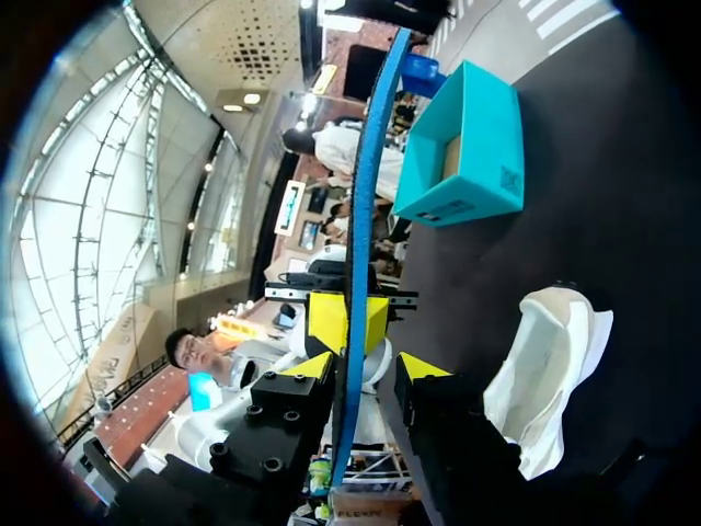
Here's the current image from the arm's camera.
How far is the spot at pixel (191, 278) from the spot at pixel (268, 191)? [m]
approx 3.607 meters
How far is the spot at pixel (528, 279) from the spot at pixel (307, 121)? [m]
approx 6.736 meters
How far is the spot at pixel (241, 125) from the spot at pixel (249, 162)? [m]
approx 1.197 meters
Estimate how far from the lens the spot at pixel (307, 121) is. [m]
Close to 5.277 meters.
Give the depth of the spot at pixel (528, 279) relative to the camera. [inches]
Looks like 11.3 inches.
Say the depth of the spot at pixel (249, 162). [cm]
562.4 centimeters from the camera.
